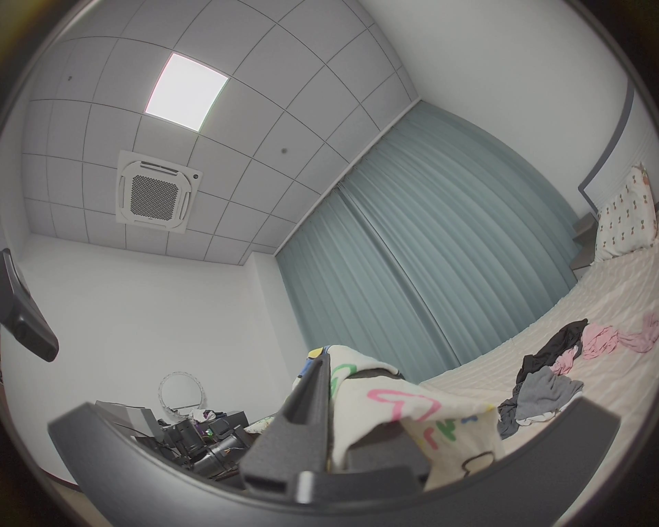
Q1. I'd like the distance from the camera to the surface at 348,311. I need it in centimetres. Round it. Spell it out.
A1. Two hundred four centimetres.

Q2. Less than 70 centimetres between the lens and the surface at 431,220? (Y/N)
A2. N.

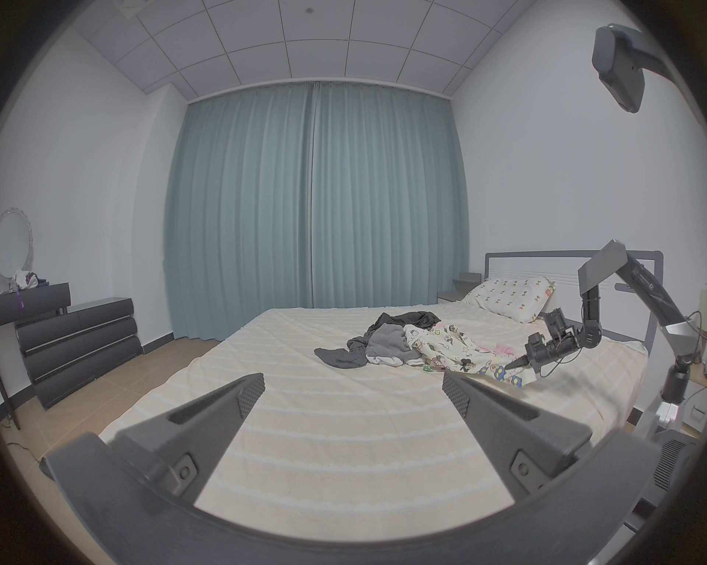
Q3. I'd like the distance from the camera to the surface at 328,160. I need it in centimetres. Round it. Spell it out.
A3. One hundred sixty-four centimetres.

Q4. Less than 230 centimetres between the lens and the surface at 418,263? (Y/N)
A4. Y.

